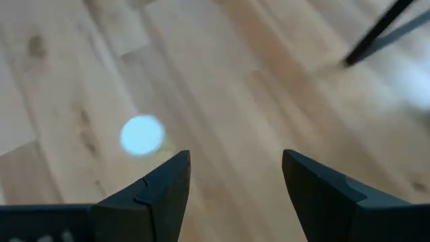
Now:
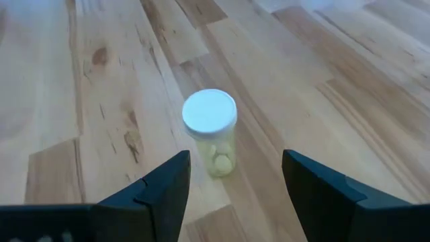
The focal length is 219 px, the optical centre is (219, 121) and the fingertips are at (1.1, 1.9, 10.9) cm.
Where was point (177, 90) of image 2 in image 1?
[121, 86]
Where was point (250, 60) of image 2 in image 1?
[188, 50]
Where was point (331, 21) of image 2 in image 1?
[262, 1]
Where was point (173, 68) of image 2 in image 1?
[116, 60]
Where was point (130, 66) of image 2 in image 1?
[71, 59]
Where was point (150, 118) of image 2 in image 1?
[101, 116]
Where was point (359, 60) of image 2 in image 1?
[281, 48]
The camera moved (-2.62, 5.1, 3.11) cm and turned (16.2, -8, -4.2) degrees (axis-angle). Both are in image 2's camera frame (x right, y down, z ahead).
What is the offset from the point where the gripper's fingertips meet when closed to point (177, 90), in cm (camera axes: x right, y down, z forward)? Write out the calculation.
Match in image 1: (121, 86)
Lens distortion: small
Without the rotation = (121, 86) rotated by (-16.2, 8, 4.2) degrees = (157, 143)
Parallax in y = 143 - 90 = 53 px
Pixels from centre = 143 - 121 = 22 px
Depth = (focal length * move down - pixels from centre * move ahead) / parallax = (219 * 5.1 - 22 * 3.11) / 53 = (1116.9 - 68.42) / 53 = 1048.48 / 53 = 19.8 cm
Right of the camera = (x - centre x) * depth / focal length = (177 - 219) * 19.8 / 219 = -3.8 cm
Down from the camera = (y - centre y) * depth / focal length = (90 - 121) * 19.8 / 219 = -2.8 cm
From the fingertips = (right, down, depth) - fingertips = (-3.8, -2.8, 19.8) - (1.1, 1.9, 10.9) = (-4.9, -4.7, 8.9) cm
If I closed now, would that point be between the fingertips? no
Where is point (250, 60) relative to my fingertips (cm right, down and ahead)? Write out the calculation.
Match in image 1: (188, 50)
Lens distortion: small
Without the rotation = (188, 50) rotated by (-16.2, 8, 4.2) degrees = (222, 114)
Parallax in y = 114 - 60 = 54 px
Pixels from centre = 114 - 121 = -7 px
Depth = (focal length * move down - pixels from centre * move ahead) / parallax = (219 * 5.1 - (-7) * 3.11) / 54 = (1116.9 - (-21.77)) / 54 = 1138.67 / 54 = 21.1 cm
Right of the camera = (x - centre x) * depth / focal length = (250 - 219) * 21.1 / 219 = 3.0 cm
Down from the camera = (y - centre y) * depth / focal length = (60 - 121) * 21.1 / 219 = -5.9 cm
From the fingertips = (right, down, depth) - fingertips = (3.0, -5.9, 21.1) - (1.1, 1.9, 10.9) = (1.9, -7.8, 10.2) cm
If I closed now, would that point be between the fingertips? no
